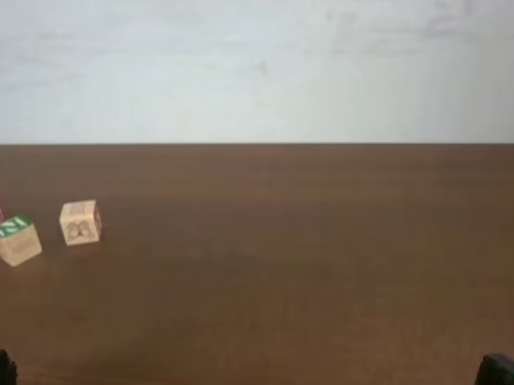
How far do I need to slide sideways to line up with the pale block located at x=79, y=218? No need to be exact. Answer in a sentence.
For the fingers to line up with the pale block located at x=79, y=218, the hand should shift 0.15 metres left.
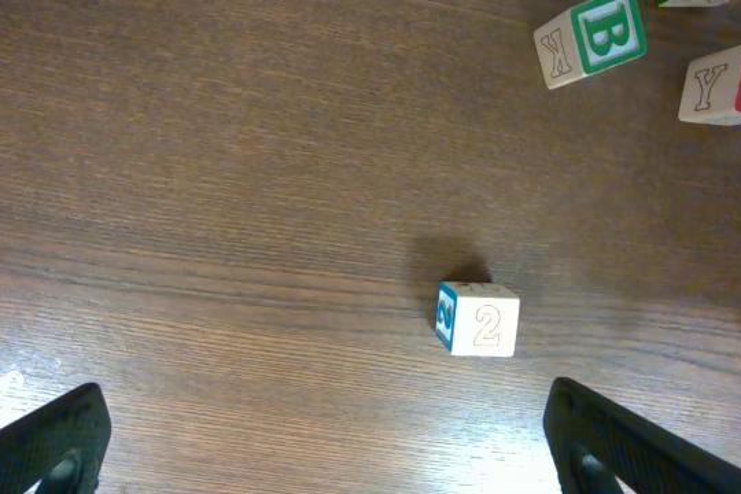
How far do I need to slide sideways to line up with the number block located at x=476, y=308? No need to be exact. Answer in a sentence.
For the fingers to line up with the number block located at x=476, y=308, the hand should shift 0.07 metres right.
